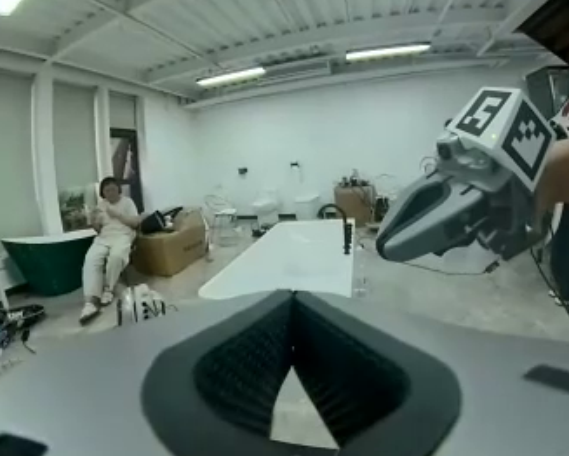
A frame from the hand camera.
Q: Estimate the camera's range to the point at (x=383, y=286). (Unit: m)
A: 2.26
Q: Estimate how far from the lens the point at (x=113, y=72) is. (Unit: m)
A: 2.98
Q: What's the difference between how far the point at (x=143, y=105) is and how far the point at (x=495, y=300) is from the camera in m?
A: 2.14
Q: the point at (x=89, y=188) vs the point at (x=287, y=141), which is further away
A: point at (x=287, y=141)
